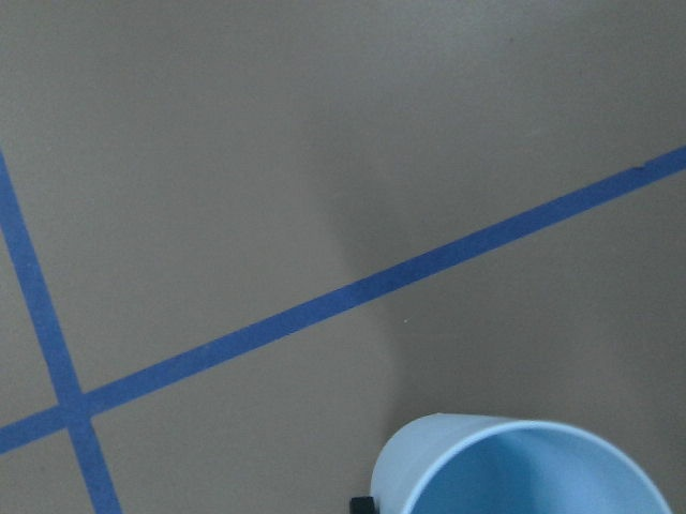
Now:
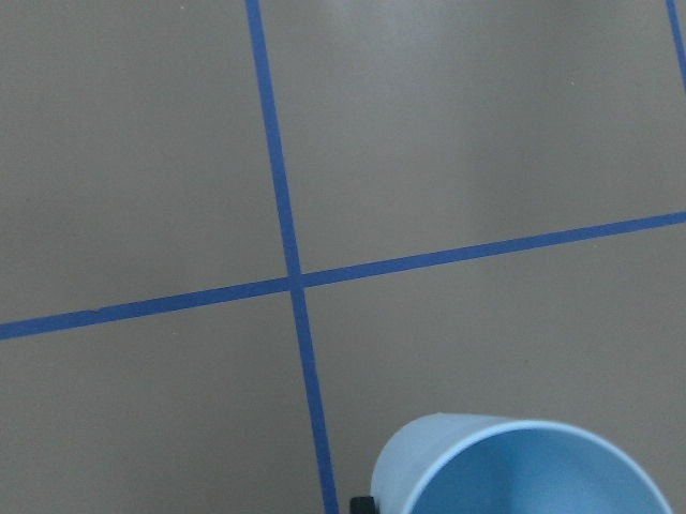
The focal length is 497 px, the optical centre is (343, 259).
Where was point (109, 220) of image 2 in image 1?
[610, 46]
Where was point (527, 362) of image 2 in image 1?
out of view
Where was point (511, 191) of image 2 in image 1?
out of view
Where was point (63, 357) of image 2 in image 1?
[614, 240]
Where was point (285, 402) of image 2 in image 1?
out of view
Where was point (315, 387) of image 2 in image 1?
out of view
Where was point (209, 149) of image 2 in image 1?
out of view
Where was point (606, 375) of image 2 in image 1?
out of view
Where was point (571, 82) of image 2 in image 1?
out of view
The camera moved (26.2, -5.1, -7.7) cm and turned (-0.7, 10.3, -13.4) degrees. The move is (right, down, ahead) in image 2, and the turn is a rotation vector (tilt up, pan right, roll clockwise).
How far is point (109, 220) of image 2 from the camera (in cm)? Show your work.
Match in image 1: (610, 46)
Lens distortion: small
With the camera's turn undone = (610, 46) rotated by (0.7, -10.3, 13.4) degrees = (544, 109)
Shift in x = 544 - 109 = 435 px
Pixels from centre = 544 - 343 = 201 px
Depth = (focal length * move right - pixels from centre * move ahead) / shift = (497 * 26.2 - 201 * (-7.7)) / 435 = (13021.4 - (-1547.7)) / 435 = 14569.1 / 435 = 33.5 cm
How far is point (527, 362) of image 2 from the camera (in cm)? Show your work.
Match in image 1: out of view, so can't triangulate
Estimated depth ~ 40.5 cm
